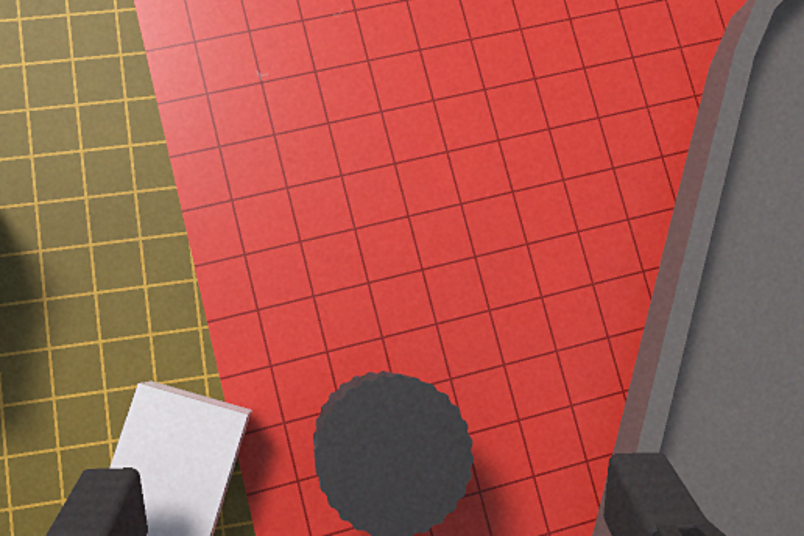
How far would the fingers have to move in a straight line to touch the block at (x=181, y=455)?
That's about 38 mm.
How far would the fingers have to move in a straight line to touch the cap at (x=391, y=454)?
That's about 7 mm.
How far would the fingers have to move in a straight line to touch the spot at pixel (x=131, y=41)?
That's about 107 mm.
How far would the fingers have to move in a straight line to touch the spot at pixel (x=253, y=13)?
That's about 104 mm.
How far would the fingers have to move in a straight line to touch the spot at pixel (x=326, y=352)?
That's about 37 mm.
